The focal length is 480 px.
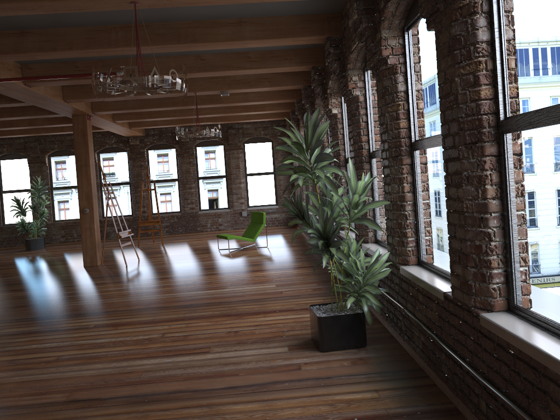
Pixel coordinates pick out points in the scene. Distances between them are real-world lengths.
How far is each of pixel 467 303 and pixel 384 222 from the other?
242 cm

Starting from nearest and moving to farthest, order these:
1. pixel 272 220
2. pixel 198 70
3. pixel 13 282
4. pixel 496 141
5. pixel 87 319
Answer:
pixel 496 141 < pixel 87 319 < pixel 198 70 < pixel 13 282 < pixel 272 220

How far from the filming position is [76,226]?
1460cm

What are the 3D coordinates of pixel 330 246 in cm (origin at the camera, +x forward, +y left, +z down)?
(412, -43, 50)

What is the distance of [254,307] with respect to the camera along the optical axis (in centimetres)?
576

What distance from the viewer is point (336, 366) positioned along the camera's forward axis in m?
3.82

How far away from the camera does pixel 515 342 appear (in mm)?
2290

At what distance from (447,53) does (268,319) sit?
3.45 metres

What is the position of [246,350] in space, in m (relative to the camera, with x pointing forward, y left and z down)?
(4.31, 0.30, 1.45)

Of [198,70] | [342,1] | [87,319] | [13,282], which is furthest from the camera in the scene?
[13,282]

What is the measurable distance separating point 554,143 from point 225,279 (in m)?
6.02

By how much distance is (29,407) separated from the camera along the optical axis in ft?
11.4

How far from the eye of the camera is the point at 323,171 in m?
3.96

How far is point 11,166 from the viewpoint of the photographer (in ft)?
48.1

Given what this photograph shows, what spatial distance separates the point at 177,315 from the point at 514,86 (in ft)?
14.6

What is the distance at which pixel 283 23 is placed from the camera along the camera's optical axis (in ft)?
18.4

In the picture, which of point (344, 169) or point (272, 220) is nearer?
point (344, 169)

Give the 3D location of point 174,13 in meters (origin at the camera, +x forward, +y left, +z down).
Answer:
(5.31, 1.15, -1.90)

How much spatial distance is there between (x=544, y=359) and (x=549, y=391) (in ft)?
0.45

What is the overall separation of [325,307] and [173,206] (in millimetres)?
11059

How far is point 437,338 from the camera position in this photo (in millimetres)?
3288

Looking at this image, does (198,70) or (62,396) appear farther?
(198,70)

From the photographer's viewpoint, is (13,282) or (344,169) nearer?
(344,169)
